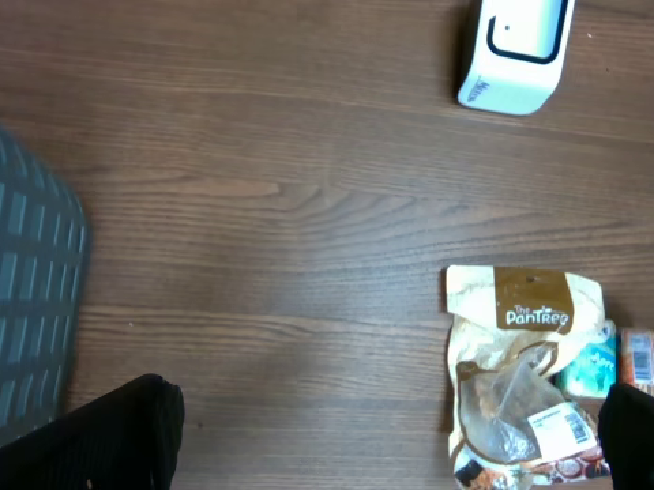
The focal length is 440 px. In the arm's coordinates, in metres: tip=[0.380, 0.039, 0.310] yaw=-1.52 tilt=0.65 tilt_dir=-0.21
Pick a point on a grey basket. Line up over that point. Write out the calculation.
Grey basket: at (19, 230)
Where the gripper would land: (315, 340)
Error right in the picture ≈ -0.179 m
Error up in the picture ≈ 0.067 m
Picture right, in the arm's axes = (cos(yaw), sin(yaw)) = (cos(-1.52), sin(-1.52)) = (0.051, -0.999)
Picture up, in the arm's axes = (-sin(yaw), cos(yaw)) = (0.999, 0.051)
Move = error right × picture right + error up × picture up = -0.179 × (0.051, -0.999) + 0.067 × (0.999, 0.051) = (0.058, 0.182) m
Goal = tip + move = (0.380, 0.039) + (0.058, 0.182) = (0.438, 0.221) m
Distance to move = √(0.058² + 0.182²) = 0.191 m
Lined up before moving (within 0.02 m)? 0.191 ≥ 0.02, so no
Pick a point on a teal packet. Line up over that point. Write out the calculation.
Teal packet: at (589, 376)
Where the gripper would land: (315, 340)
Error right in the picture ≈ 0.257 m
Error up in the picture ≈ -0.032 m
Picture right, in the arm's axes = (cos(yaw), sin(yaw)) = (cos(-1.52), sin(-1.52)) = (0.051, -0.999)
Picture up, in the arm's axes = (-sin(yaw), cos(yaw)) = (0.999, 0.051)
Move = error right × picture right + error up × picture up = 0.257 × (0.051, -0.999) + (-0.032) × (0.999, 0.051) = (-0.019, -0.258) m
Goal = tip + move = (0.380, 0.039) + (-0.019, -0.258) = (0.361, -0.219) m
Distance to move = √((-0.019)² + (-0.258)²) = 0.259 m
Lined up before moving (within 0.02 m)? 0.259 ≥ 0.02, so no
